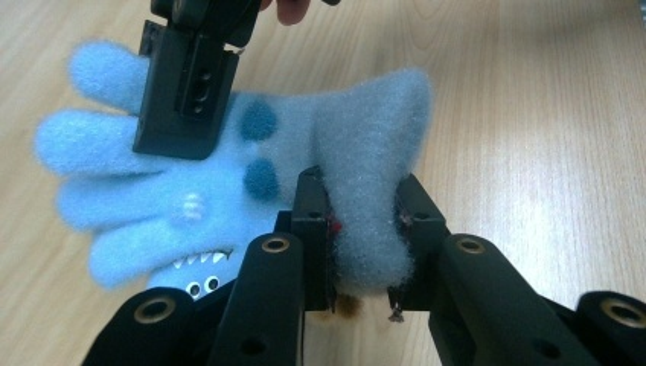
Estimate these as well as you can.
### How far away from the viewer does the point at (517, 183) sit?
16.5 cm or so.

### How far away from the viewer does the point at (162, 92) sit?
10.1 cm or so.

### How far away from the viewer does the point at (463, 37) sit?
21.6 cm or so.

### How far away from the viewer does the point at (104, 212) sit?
11.6 cm or so.

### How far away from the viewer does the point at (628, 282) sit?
13.8 cm or so.

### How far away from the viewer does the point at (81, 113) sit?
10.3 cm or so.

